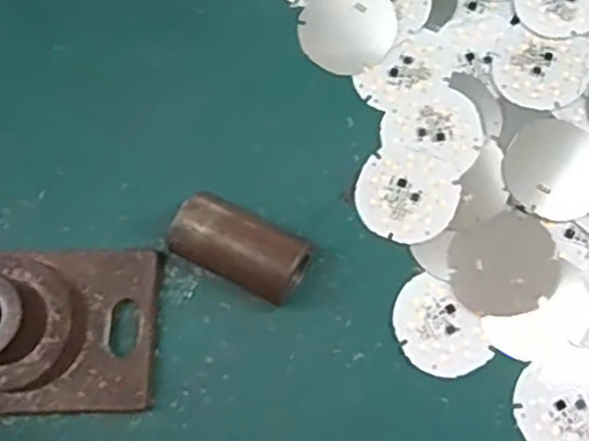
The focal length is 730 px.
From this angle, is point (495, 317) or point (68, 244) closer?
point (495, 317)

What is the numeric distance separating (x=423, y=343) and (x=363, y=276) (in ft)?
0.17

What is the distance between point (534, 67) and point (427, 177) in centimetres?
9.9

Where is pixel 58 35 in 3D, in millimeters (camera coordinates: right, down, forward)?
(-148, -119, 496)

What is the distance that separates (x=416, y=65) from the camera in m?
0.45

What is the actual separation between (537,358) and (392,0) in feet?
0.78

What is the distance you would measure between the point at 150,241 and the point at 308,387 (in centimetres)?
12.6

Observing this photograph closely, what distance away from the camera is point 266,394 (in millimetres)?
420

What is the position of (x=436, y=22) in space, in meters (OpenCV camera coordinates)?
(0.090, -0.126, 0.454)

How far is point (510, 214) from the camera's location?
416 mm

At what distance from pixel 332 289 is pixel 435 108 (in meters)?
0.13

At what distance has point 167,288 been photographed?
44.1 centimetres

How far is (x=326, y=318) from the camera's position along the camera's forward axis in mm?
424

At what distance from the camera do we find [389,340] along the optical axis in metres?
0.42

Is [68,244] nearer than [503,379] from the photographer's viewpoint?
No

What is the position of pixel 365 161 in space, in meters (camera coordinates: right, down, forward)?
(0.044, -0.036, 0.443)

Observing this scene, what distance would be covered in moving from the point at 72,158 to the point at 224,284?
12.5 cm

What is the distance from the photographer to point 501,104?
436mm

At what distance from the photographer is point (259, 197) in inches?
17.77

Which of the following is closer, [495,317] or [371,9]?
[495,317]

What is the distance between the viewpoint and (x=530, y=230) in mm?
411
